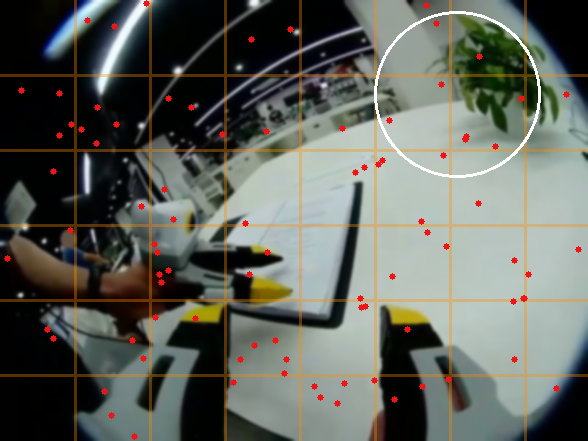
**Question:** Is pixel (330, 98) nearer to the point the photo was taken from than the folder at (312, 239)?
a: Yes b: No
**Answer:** b

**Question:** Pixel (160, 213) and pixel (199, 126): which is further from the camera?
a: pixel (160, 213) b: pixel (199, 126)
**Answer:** b

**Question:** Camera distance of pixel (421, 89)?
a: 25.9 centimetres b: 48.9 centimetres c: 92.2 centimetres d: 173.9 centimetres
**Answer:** d

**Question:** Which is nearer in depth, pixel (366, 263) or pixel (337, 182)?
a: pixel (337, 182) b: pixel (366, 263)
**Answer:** b

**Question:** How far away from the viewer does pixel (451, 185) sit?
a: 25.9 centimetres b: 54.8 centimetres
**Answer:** a

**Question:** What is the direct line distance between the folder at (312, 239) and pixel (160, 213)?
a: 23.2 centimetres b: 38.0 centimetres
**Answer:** a

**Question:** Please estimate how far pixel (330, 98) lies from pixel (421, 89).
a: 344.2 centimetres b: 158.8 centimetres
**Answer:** b

